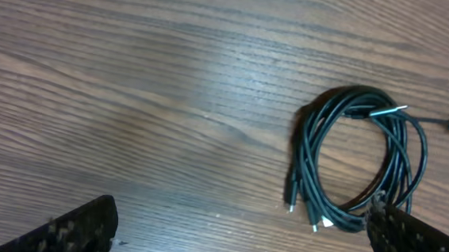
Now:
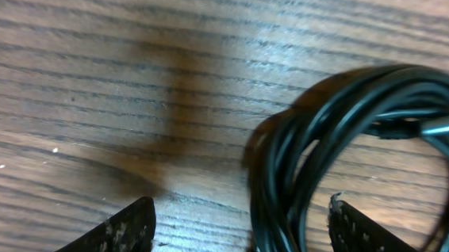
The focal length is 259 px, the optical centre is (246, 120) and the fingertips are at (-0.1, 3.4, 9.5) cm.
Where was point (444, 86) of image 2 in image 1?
[380, 96]
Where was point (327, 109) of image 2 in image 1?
[328, 103]
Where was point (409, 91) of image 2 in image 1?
[364, 97]
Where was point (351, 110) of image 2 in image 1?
[339, 104]
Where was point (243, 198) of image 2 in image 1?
[286, 145]
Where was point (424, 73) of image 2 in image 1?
[370, 89]
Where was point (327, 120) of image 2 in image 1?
[328, 108]
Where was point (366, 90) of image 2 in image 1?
[344, 96]
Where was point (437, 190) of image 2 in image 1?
[380, 150]
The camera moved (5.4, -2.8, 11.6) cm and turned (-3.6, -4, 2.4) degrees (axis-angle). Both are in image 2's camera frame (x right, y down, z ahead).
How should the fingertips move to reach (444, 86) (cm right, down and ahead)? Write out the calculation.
Match in image 1: (380, 96)
Lens distortion: small
Corrected for the turn = (380, 96) rotated by (3.6, 4, -2.4) degrees = (404, 72)
Disparity in x = 404 − 444 = -40 px
Pixels from centre = 404 − 246 = 158 px
Depth = (focal length × move right − pixels from centre × move ahead) ÷ disparity = (259 × 5.4 − 158 × 11.6) ÷ (-40) = (1398.6 − 1832.8) ÷ (-40) = -434.2 ÷ (-40) = 10.9 cm
Right of the camera = (x − centre x) × depth ÷ focal length = (444 − 246) × 10.9 ÷ 259 = 8.3 cm
Down from the camera = (y − centre y) × depth ÷ focal length = (86 − 120) × 10.9 ÷ 259 = -1.4 cm
From the fingertips = (right, down, depth) − fingertips = (8.3, -1.4, 10.9) − (-0.1, 3.4, 9.5) = (8.4, -4.8, 1.4) cm
Between the fingers? no
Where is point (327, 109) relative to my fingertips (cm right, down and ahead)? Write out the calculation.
Match in image 1: (328, 103)
Lens distortion: small
Corrected for the turn = (328, 103) rotated by (3.6, 4, -2.4) degrees = (348, 82)
Disparity in y = 82 − 109 = -27 px
Pixels from centre = 82 − 120 = -38 px
Depth = (focal length × move down − pixels from centre × move ahead) ÷ disparity = (259 × (-2.8) − (-38) × 11.6) ÷ (-27) = (-725.2 − (-440.8)) ÷ (-27) = -284.4 ÷ (-27) = 10.5 cm
Right of the camera = (x − centre x) × depth ÷ focal length = (327 − 246) × 10.5 ÷ 259 = 3.3 cm
Down from the camera = (y − centre y) × depth ÷ focal length = (109 − 120) × 10.5 ÷ 259 = -0.4 cm
From the fingertips = (right, down, depth) − fingertips = (3.3, -0.4, 10.5) − (-0.1, 3.4, 9.5) = (3.4, -3.8, 1.0) cm
Between the fingers? no
